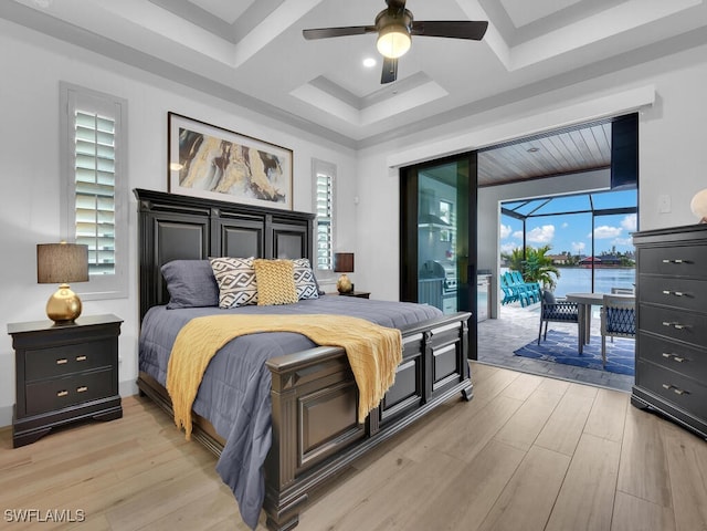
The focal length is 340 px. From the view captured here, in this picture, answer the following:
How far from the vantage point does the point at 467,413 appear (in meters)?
2.53

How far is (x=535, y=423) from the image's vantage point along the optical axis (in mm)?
2371

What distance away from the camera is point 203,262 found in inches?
116

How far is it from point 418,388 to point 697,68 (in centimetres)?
320

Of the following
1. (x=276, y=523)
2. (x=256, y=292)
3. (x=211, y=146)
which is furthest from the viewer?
(x=211, y=146)

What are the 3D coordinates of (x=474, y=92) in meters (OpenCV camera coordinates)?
(1.25, -1.78, 3.51)

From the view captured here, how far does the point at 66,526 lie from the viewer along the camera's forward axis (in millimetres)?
1443

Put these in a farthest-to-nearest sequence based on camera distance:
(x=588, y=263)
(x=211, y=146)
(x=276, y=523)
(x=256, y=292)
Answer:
(x=588, y=263), (x=211, y=146), (x=256, y=292), (x=276, y=523)

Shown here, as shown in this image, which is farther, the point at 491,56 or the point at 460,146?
the point at 460,146

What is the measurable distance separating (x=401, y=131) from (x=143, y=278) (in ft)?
11.3

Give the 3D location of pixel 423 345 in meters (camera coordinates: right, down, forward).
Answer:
(0.47, 0.54, 2.30)

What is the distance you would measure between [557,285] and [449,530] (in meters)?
8.21

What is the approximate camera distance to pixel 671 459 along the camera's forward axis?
1913mm

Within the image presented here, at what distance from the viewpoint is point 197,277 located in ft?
9.20

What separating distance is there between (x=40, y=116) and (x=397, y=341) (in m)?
2.99

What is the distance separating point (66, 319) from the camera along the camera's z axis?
7.57ft

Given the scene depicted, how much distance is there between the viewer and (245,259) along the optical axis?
10.1ft

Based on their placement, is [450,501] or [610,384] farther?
[610,384]

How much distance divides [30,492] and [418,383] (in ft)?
6.99

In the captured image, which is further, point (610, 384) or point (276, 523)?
point (610, 384)

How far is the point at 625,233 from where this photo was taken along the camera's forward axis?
6.87 metres

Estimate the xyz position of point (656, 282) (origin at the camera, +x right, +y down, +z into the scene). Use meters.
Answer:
(2.20, 0.12, 2.48)

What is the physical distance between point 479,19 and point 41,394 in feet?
13.0
